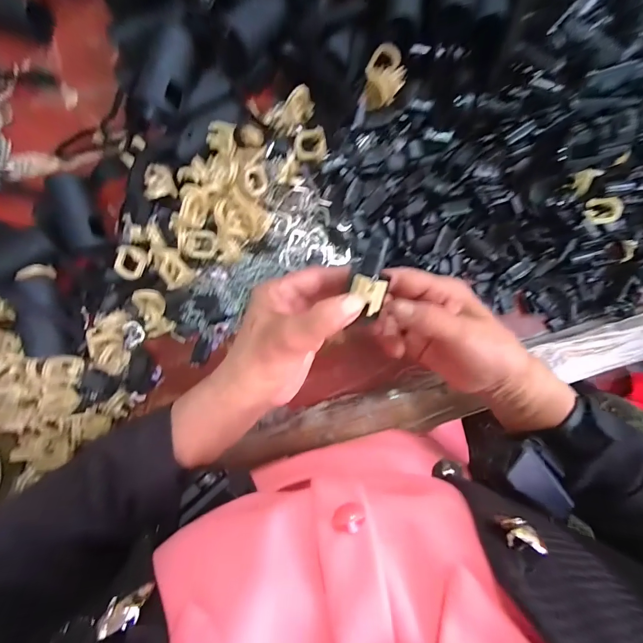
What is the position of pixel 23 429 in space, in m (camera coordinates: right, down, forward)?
(-0.251, 0.091, 0.280)

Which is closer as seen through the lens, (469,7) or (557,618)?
(557,618)

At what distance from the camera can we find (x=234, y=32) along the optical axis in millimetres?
238

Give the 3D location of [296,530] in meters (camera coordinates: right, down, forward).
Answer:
(-0.011, 0.088, 0.140)

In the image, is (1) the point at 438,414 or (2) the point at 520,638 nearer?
(2) the point at 520,638

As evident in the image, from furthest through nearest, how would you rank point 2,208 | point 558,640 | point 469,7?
point 2,208 > point 469,7 > point 558,640

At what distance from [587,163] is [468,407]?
0.229 m

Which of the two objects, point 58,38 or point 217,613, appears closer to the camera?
point 217,613

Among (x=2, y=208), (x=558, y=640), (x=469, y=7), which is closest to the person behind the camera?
(x=558, y=640)

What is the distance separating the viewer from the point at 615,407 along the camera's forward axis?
1.443ft

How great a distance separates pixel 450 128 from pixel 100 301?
335mm

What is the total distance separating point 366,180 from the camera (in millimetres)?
293

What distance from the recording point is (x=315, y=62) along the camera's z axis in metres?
0.268

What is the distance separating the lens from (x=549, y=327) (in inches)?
12.58

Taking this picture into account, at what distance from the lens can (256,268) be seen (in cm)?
28.1

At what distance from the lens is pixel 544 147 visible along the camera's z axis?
282 mm

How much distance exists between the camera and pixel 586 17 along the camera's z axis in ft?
0.867

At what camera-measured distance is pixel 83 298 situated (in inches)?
11.08

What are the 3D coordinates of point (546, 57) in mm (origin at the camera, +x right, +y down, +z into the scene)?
(176, -206, 259)

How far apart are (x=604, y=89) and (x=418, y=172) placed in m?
0.151

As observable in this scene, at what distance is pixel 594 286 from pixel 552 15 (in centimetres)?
22.8

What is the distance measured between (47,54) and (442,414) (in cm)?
46.3

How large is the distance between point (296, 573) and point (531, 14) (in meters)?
0.399
